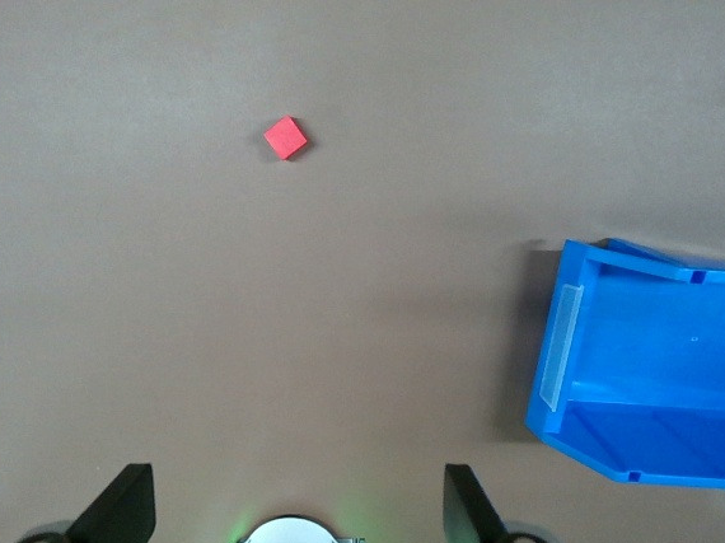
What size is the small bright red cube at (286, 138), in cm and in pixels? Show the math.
True size ≈ 3.6 cm
Edge pixels: (276, 124), (296, 152)
Apparent size = √((296 − 276)² + (152 − 124)²) = 34 px
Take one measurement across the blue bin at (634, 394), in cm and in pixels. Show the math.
True size ≈ 25.2 cm
Edge pixels: (628, 481), (644, 247)
Apparent size = √((644 − 628)² + (481 − 247)²) = 235 px
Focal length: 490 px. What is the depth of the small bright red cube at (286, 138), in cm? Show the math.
Depth = focal length × true size / apparent size = 490 × 3.6 / 34 = 51.9 cm
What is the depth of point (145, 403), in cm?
66.8
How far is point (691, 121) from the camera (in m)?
0.55
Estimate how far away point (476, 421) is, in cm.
66.1
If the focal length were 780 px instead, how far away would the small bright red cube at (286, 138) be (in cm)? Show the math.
Depth = focal length × true size / apparent size = 780 × 3.6 / 34 = 82.6 cm
